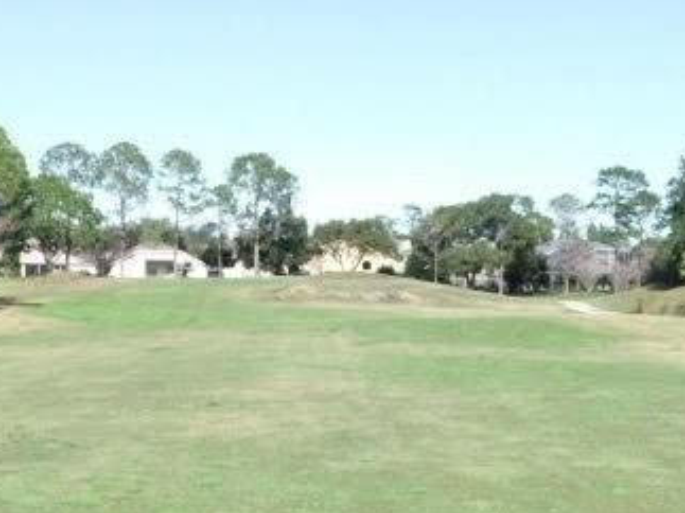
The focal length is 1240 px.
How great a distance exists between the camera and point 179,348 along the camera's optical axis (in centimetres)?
3014

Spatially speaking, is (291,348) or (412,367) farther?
(291,348)

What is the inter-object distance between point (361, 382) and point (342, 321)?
20.2 m

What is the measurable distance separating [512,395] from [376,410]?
3.11 metres

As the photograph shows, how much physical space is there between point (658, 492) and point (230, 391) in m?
9.85

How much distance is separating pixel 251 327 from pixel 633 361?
1485 centimetres

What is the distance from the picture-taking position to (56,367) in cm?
2483

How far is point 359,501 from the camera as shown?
10.9 m

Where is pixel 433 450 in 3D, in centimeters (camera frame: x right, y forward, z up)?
(104, 1403, -222)

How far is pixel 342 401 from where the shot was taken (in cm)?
1886

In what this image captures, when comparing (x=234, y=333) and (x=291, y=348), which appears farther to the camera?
(x=234, y=333)

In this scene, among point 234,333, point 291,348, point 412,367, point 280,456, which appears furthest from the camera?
point 234,333

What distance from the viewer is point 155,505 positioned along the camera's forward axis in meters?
10.5

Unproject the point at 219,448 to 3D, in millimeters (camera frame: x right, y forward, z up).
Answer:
(-1398, 13936, -2181)

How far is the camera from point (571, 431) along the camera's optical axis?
51.5ft

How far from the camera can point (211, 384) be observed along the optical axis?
21153mm

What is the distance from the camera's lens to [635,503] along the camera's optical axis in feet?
35.9

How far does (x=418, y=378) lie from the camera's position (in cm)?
2293

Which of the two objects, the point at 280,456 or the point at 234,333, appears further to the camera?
the point at 234,333

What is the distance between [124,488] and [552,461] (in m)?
4.72

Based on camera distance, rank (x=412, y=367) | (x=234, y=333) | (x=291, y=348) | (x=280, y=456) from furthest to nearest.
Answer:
(x=234, y=333), (x=291, y=348), (x=412, y=367), (x=280, y=456)

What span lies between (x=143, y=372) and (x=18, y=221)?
1926 inches

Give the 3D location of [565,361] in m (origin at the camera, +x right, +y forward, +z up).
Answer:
(4.91, 27.38, -2.34)
